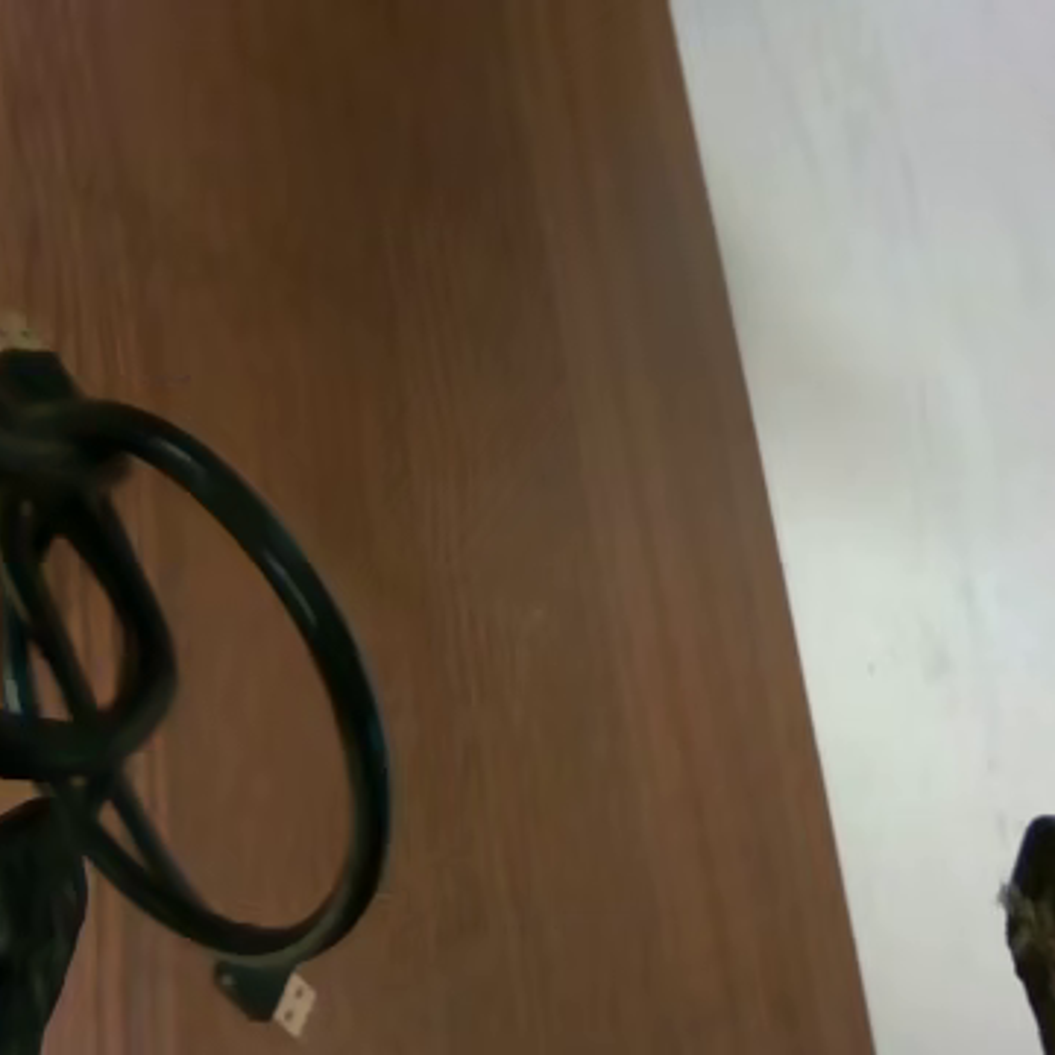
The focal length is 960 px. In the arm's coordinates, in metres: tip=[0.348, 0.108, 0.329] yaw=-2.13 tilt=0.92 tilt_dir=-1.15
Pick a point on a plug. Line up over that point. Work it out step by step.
Plug: at (288, 1006)
Spot straight below the gripper: (31, 821)
Gap right in the image: about 0.107 m
Gap up in the image: about -0.073 m
Image right, in the arm's axes = (cos(yaw), sin(yaw)) = (cos(-2.13), sin(-2.13)) = (-0.531, -0.848)
Image up, in the arm's axes = (-sin(yaw), cos(yaw)) = (0.848, -0.531)
Move = gap right * image right + gap up * image up = 0.107 * (-0.531, -0.848) + (-0.073) * (0.848, -0.531) = (-0.119, -0.052) m
New position = tip + move = (0.348, 0.108) + (-0.119, -0.052) = (0.229, 0.056) m
Distance to move = sqrt((-0.119)^2 + (-0.052)^2) = 0.130 m
Lined up before moving (within 0.02 m)? 0.130 >= 0.02, so no
